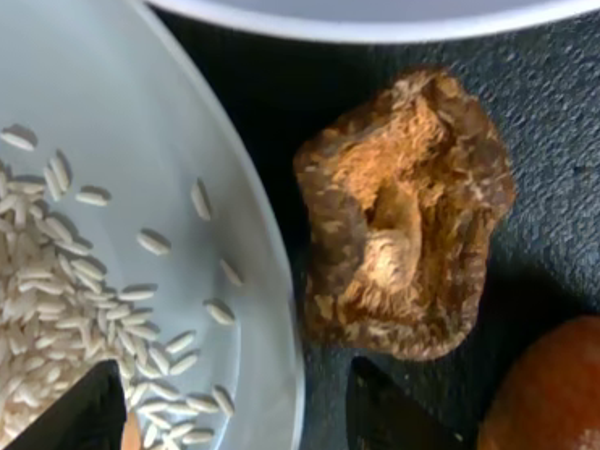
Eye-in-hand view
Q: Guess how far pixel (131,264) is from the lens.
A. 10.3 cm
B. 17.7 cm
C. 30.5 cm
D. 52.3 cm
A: A
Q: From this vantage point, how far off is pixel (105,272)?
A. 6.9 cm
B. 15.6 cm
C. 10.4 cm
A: C
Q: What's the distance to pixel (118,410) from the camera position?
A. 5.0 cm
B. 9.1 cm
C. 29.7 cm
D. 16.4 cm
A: B
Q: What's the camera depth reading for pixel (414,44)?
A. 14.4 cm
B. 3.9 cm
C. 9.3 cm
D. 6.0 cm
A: C
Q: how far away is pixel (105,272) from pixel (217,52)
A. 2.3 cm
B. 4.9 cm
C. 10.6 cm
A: B
